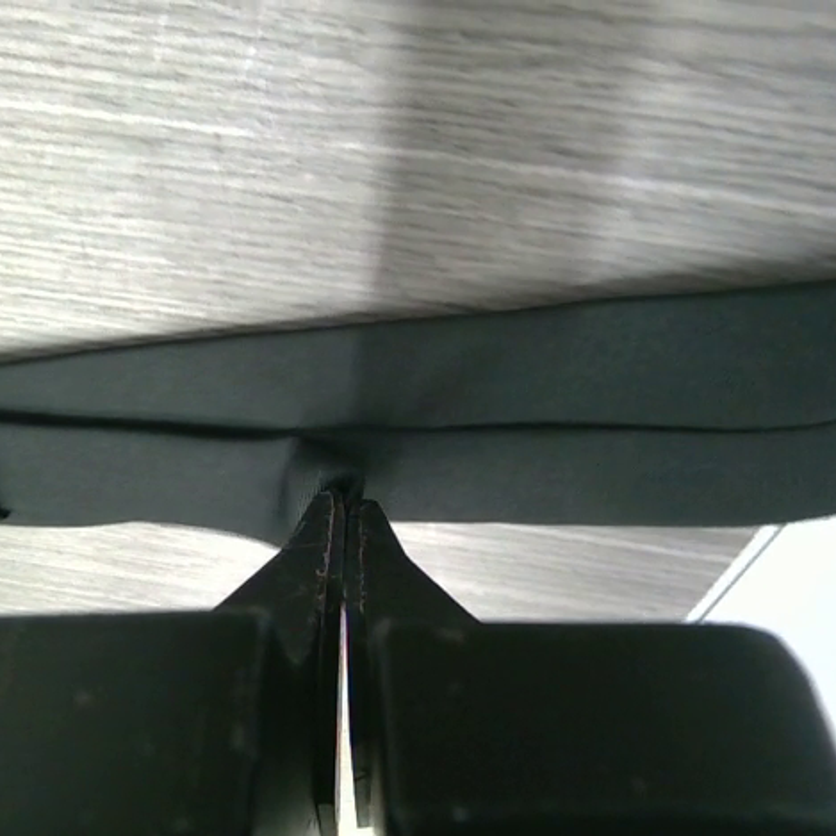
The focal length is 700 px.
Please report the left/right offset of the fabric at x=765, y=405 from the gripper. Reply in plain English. About 8.2 centimetres to the right.
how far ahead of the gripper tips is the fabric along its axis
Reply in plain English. About 0.9 centimetres along the axis.
